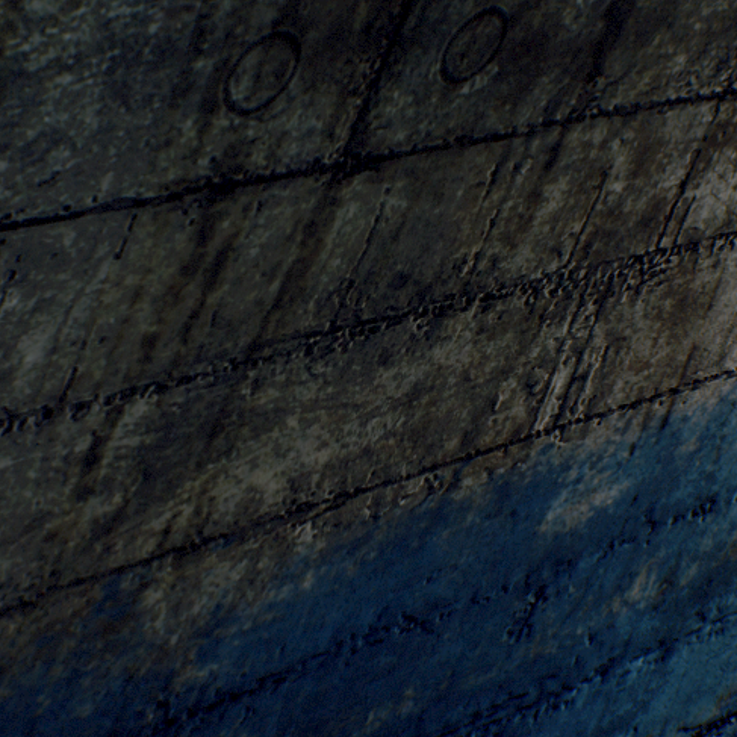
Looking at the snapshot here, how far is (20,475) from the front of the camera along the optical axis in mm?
719

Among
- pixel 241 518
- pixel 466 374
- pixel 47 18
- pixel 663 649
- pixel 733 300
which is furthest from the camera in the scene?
pixel 663 649

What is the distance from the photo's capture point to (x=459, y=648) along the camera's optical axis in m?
0.95

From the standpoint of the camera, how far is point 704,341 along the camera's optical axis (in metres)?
0.99

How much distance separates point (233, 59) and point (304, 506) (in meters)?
0.70

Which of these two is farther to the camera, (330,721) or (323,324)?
(330,721)

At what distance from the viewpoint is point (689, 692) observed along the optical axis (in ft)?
3.67

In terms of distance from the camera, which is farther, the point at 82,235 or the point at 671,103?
the point at 671,103

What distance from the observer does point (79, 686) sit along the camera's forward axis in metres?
0.79

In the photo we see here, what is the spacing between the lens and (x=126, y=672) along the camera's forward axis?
0.80 meters

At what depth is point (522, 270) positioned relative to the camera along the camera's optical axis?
87cm

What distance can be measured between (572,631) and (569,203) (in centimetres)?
84

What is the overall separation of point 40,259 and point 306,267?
377 mm

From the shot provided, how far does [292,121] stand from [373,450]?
55 cm

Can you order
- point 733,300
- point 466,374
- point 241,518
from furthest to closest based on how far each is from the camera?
point 733,300 > point 466,374 > point 241,518

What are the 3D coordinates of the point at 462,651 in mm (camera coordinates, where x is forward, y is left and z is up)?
(957, -177, -531)

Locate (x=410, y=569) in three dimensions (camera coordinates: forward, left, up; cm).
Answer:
(90, -8, -36)

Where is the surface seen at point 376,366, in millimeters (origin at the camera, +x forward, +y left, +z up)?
(829, -13, 5)

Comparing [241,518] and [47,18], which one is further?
[241,518]

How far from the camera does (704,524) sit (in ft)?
3.49

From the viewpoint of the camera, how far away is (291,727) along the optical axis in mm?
891

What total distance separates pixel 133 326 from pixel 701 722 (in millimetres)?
1446

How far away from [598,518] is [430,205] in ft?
2.29
